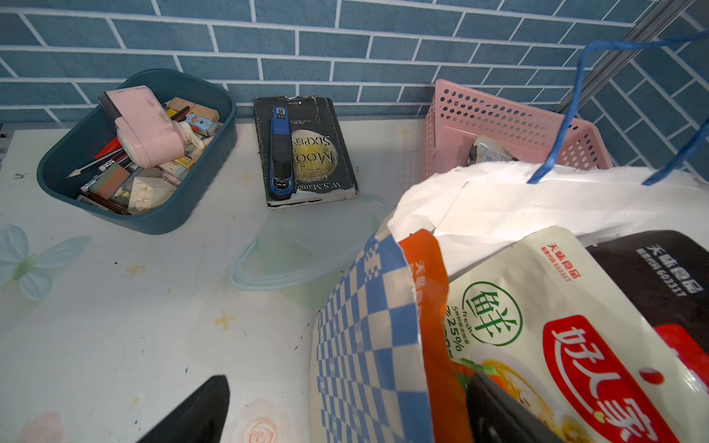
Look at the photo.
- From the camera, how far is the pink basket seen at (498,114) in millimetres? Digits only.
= 513
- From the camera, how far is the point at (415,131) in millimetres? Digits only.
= 526
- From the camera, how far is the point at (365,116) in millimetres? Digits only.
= 534
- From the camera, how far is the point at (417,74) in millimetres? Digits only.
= 486
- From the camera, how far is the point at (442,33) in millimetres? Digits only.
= 433
